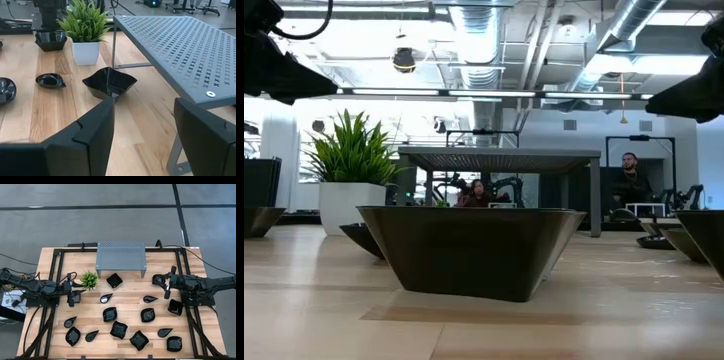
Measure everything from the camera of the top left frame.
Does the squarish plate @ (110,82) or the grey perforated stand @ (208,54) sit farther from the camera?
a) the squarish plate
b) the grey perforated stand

a

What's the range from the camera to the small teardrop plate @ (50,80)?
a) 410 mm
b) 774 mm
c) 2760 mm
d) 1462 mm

a

